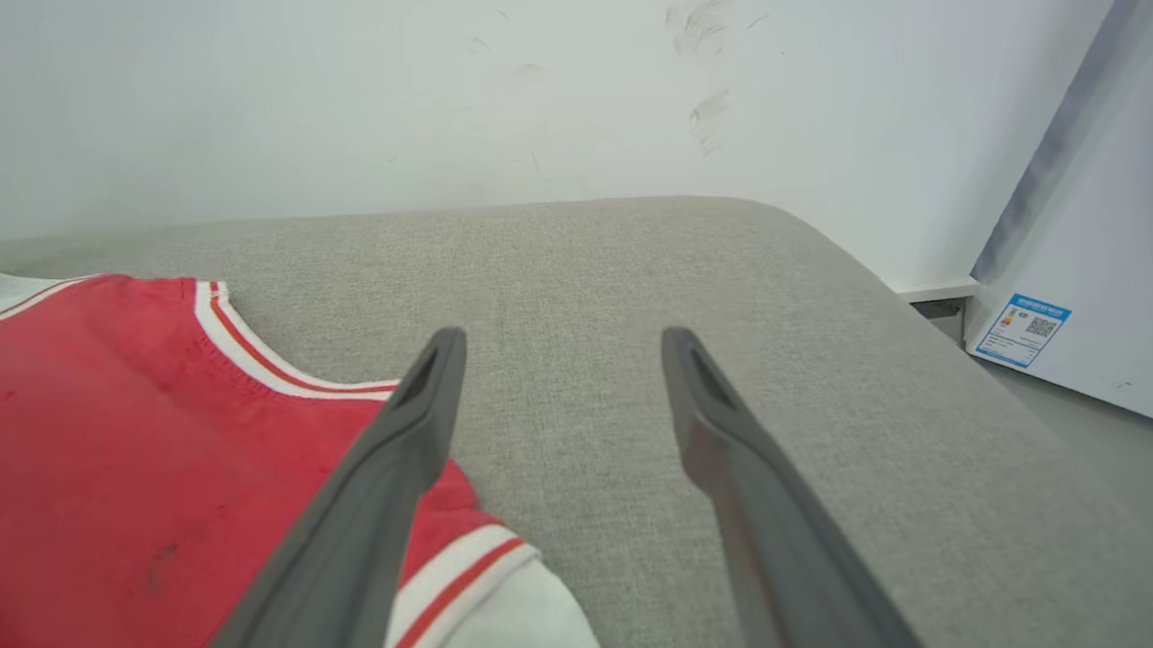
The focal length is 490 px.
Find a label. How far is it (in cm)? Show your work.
Location: (1022, 330)
Opposite edges: (999, 363), (1043, 301)
Apparent size = sqrt((1043 - 999)^2 + (363 - 301)^2) = 76 px
Physical size ≈ 10.8 cm
Distance from the camera = focal length * physical size / apparent size = 490 * 10.8 / 76 = 69.6 cm
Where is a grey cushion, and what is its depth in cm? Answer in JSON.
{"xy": [672, 289], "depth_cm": 29.5}
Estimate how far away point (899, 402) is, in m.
0.23
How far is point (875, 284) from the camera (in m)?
0.32
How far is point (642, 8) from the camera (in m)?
0.50
